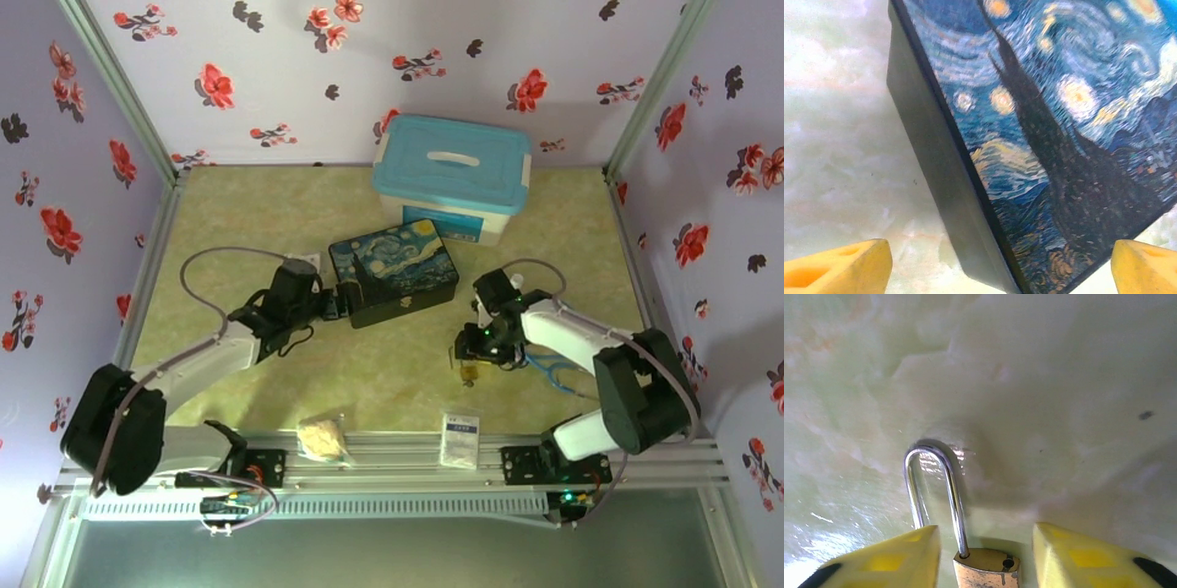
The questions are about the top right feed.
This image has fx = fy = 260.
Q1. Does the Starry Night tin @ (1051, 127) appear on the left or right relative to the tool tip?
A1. right

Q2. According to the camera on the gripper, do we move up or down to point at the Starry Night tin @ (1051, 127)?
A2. up

